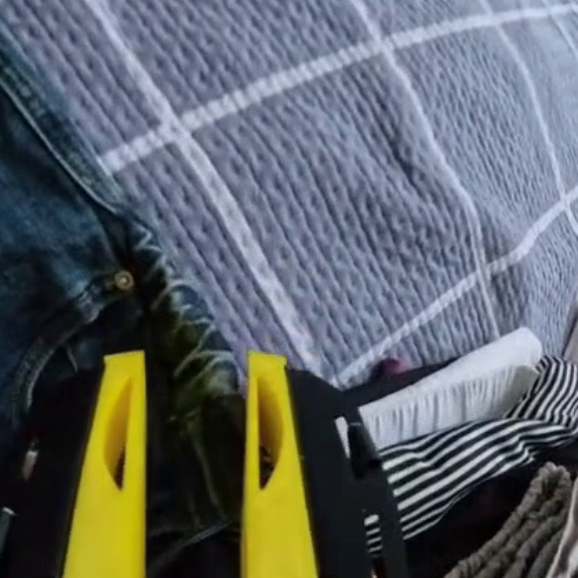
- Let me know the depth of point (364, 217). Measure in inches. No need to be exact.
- 10 in
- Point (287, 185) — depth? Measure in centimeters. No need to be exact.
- 22 cm
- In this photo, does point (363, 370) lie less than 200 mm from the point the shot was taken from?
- no
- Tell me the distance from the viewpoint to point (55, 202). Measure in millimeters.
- 150 mm
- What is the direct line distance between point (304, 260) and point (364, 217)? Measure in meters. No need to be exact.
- 0.05 m
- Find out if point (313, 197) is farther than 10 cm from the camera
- yes
